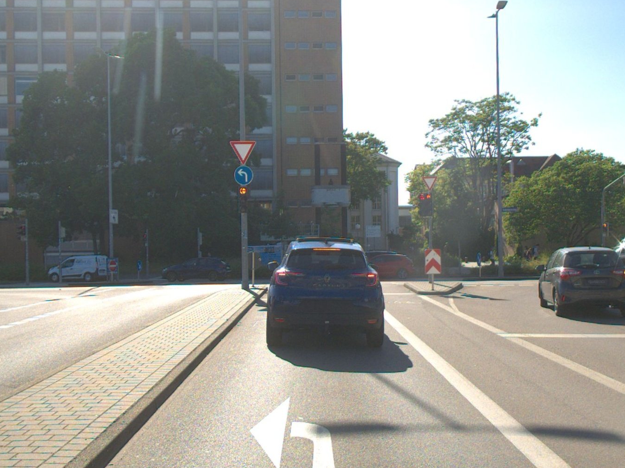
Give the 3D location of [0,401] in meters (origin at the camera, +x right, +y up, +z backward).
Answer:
(-3.10, -1.59, -7.55)

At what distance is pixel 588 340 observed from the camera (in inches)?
487

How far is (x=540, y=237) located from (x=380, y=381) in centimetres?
6043

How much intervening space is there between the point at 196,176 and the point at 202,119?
1226 centimetres

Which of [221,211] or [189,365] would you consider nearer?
[189,365]

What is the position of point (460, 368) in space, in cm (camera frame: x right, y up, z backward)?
(188, -163, -944)

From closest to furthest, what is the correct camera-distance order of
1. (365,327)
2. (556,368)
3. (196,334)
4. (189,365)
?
(189,365), (556,368), (365,327), (196,334)

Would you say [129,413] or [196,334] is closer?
[129,413]

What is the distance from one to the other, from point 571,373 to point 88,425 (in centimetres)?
579

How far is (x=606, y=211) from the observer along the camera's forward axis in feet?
168

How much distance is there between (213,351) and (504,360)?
4041mm

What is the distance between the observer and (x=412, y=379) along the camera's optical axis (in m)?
8.64

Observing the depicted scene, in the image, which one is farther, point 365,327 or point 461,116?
point 461,116

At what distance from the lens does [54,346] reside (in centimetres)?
1178

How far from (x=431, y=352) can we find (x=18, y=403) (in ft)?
19.5

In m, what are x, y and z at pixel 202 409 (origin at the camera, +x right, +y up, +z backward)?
(-1.03, -1.57, -7.04)

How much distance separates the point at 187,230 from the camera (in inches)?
2447

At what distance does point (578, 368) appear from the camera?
9456mm

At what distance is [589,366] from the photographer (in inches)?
380

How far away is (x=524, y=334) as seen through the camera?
13165 mm

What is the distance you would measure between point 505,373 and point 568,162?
162 feet

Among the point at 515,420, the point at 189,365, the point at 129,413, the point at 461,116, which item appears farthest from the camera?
the point at 461,116

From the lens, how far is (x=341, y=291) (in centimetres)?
1084
